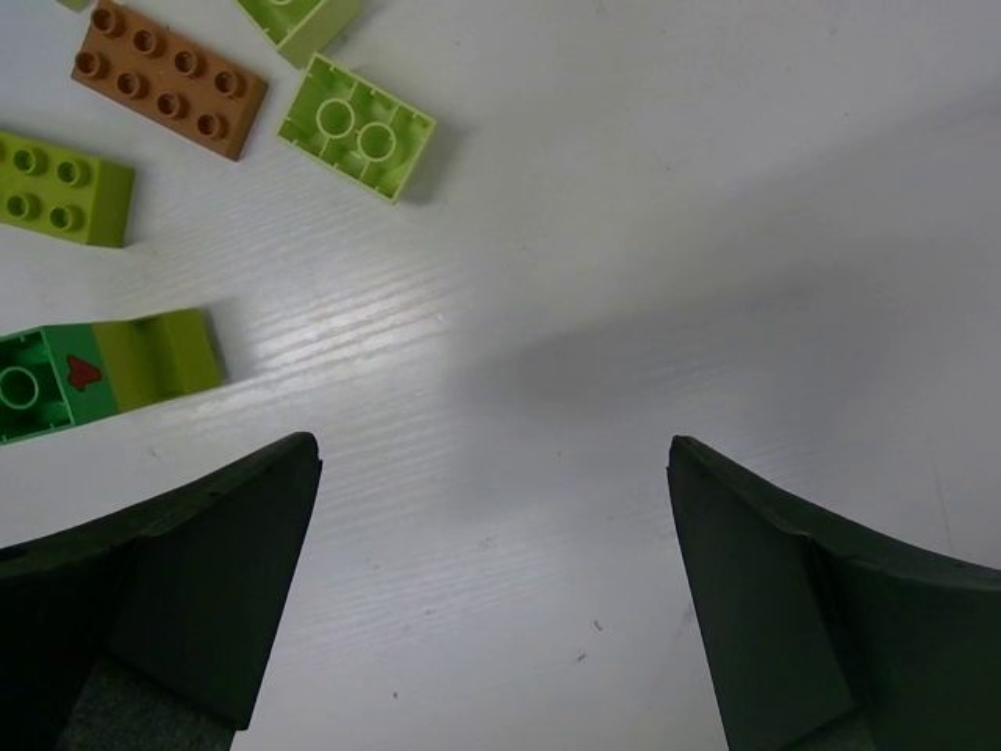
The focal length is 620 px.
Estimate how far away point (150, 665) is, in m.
0.08
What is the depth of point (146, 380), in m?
0.22
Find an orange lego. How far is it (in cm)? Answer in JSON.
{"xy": [133, 61], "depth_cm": 21.9}
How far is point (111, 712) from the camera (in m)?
0.08
